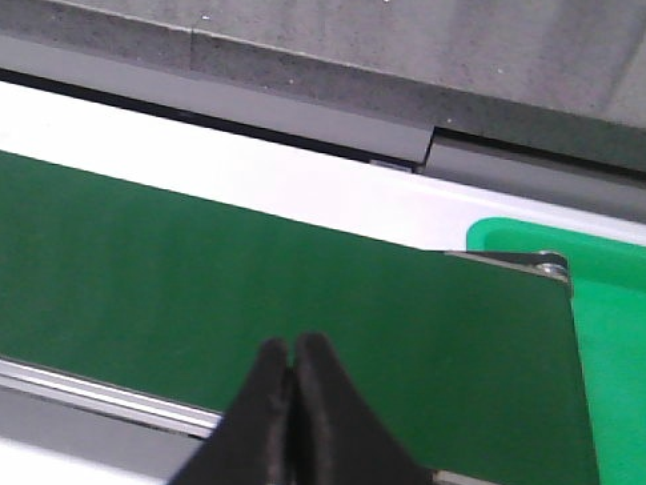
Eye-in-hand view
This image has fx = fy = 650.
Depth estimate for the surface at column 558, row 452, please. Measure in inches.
12.6 in
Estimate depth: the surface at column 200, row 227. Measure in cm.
39.7 cm
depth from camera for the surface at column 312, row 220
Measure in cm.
52.4 cm
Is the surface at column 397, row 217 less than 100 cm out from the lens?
yes
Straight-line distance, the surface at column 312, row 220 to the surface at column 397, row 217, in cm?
7.2 cm
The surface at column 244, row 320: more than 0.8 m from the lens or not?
no
